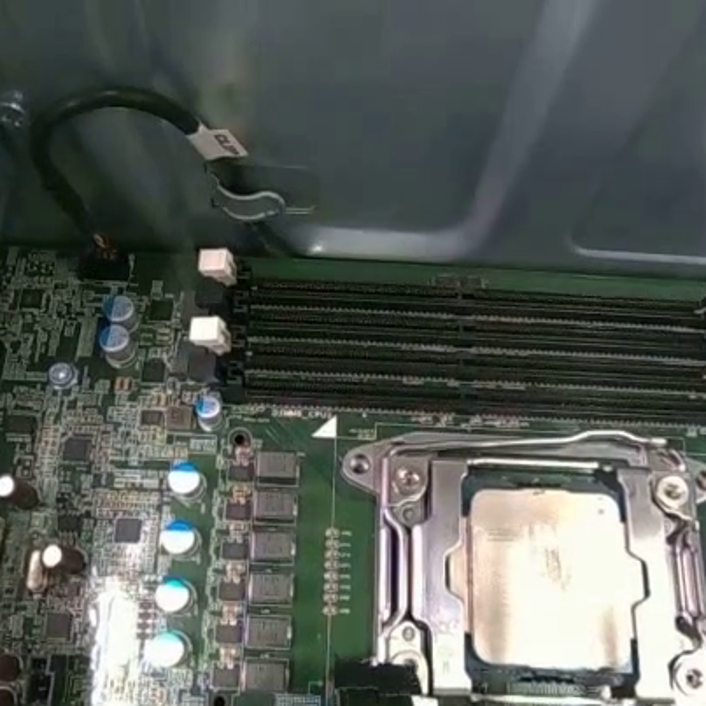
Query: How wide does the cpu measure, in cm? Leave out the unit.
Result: 5.1
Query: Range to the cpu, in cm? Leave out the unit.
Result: 17.3
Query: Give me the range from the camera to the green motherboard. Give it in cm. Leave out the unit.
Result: 18.7
